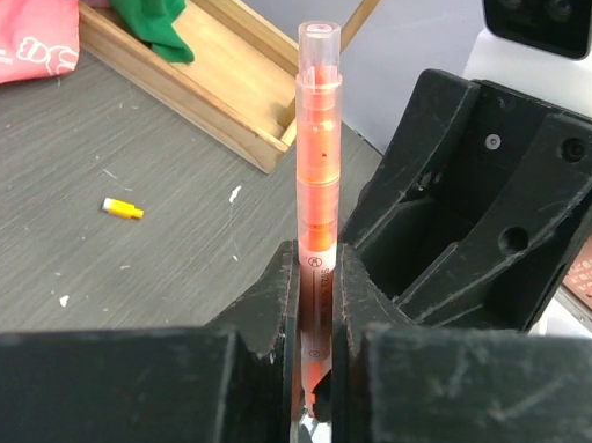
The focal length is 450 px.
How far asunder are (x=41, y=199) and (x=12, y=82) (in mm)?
155

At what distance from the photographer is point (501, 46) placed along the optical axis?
0.168m

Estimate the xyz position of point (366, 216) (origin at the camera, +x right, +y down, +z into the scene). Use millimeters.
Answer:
(26, -2, 164)

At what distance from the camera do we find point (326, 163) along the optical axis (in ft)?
0.325

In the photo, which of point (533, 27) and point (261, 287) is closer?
point (261, 287)

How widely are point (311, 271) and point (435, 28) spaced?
2.232ft

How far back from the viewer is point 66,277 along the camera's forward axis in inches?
17.63

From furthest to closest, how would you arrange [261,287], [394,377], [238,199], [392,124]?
[392,124], [238,199], [261,287], [394,377]

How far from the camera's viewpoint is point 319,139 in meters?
0.095

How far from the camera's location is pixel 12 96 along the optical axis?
0.511 metres

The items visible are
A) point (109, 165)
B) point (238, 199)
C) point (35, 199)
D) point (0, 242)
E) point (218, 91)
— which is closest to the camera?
point (0, 242)

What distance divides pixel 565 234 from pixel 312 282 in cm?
8.9

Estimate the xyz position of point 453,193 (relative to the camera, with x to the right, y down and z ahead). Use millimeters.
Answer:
(62, -11, 176)

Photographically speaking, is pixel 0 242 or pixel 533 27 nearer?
pixel 533 27

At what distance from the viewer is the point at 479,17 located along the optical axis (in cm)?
64.5

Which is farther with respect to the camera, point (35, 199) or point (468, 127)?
point (35, 199)

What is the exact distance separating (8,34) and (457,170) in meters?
0.525

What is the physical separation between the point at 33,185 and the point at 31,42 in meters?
0.162

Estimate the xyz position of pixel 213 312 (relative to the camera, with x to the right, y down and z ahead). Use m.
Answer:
(-0.089, 0.099, 0.503)

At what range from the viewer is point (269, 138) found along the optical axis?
1.957 feet

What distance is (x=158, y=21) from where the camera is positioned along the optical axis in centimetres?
61.6

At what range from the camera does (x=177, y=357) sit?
0.034 metres

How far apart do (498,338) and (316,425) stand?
505mm
